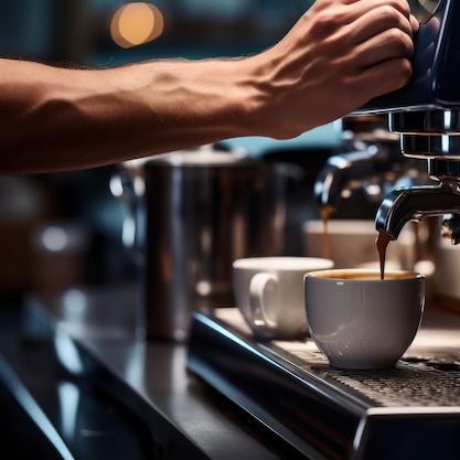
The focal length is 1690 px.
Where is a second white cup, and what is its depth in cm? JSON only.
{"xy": [274, 293], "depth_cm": 128.7}
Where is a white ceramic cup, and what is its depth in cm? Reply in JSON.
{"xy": [363, 314], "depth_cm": 113.6}
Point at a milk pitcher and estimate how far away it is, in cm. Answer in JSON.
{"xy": [194, 230], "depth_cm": 161.1}
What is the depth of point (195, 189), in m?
1.610
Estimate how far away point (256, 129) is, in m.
1.161
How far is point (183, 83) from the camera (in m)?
1.161
